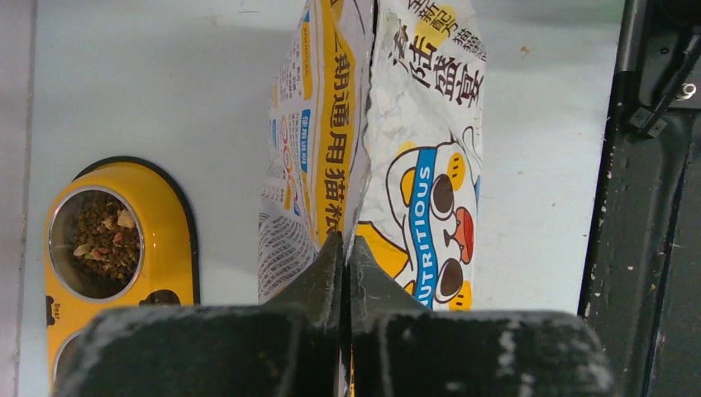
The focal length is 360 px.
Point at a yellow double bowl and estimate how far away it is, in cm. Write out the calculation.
Pixel: (164, 280)
Edges: (46, 275), (196, 268)
Apparent size = √((196 - 46)² + (275 - 268)²) = 150 px
Real size ≈ 18.3 cm
Distance from the camera = focal length × real size / apparent size = 360 × 18.3 / 150 = 43.9 cm
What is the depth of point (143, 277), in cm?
40.3
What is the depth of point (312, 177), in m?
0.185
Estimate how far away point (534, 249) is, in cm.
35.7
